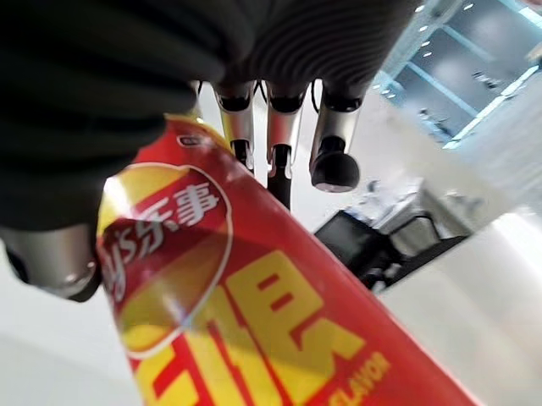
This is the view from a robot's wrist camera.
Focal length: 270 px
**Question:** How far back from the lens is pixel <344, 117> in centimetres?
**Answer:** I'd say 11 centimeters.

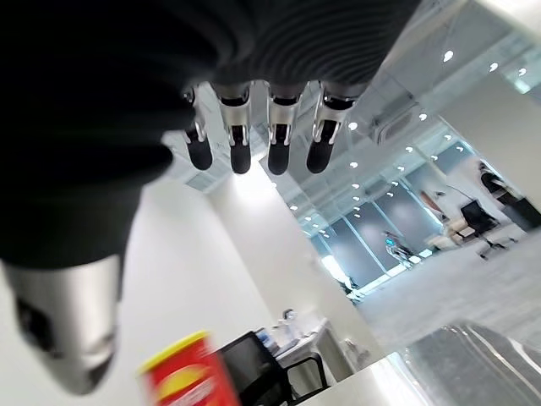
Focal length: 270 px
**Question:** How far back from the lens is pixel <288, 286> in centimetres?
**Answer:** I'd say 207 centimeters.

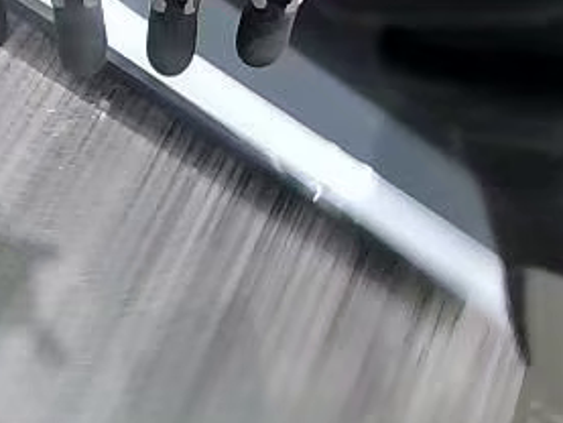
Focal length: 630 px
**Question:** How far back from the lens is pixel <409, 419> in centimetres?
**Answer:** I'd say 68 centimeters.

